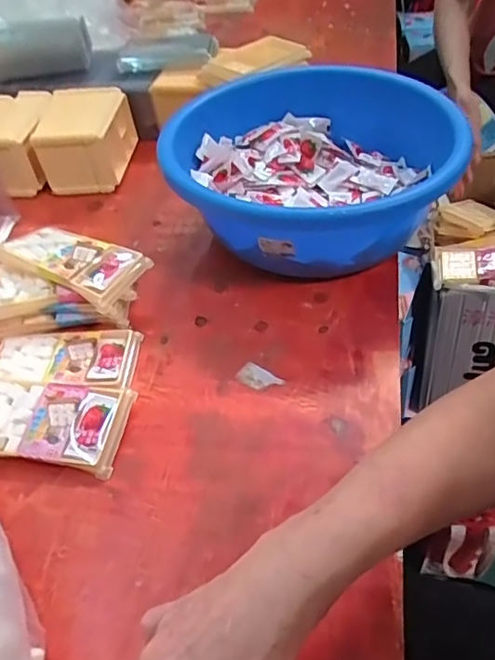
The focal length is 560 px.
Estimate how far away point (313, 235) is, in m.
0.575
